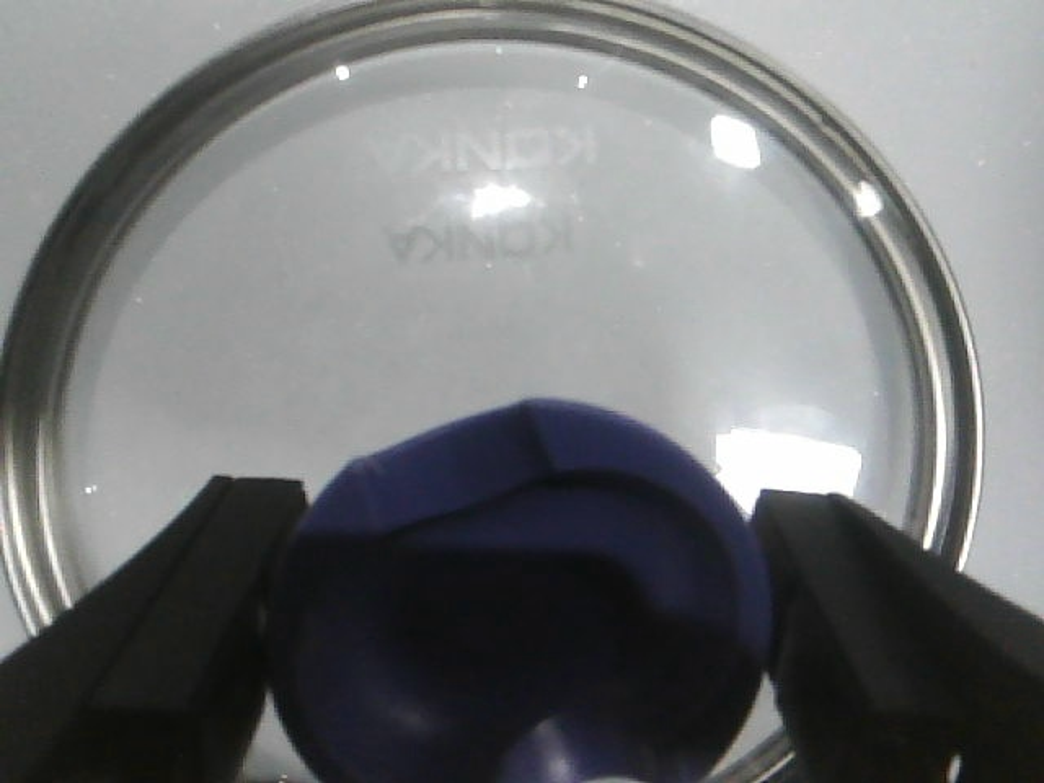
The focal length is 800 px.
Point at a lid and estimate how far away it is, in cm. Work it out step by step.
Location: (408, 216)
Edges: (10, 328), (941, 261)
Size in the image = √((941 − 10)² + (328 − 261)²) = 933 px
Actual size ≈ 17.0 cm
Depth = focal length × actual size ÷ size in the image = 800 × 17.0 ÷ 933 = 14.6 cm
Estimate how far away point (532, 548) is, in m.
0.092
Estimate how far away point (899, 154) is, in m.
0.150
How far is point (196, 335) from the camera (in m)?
0.148
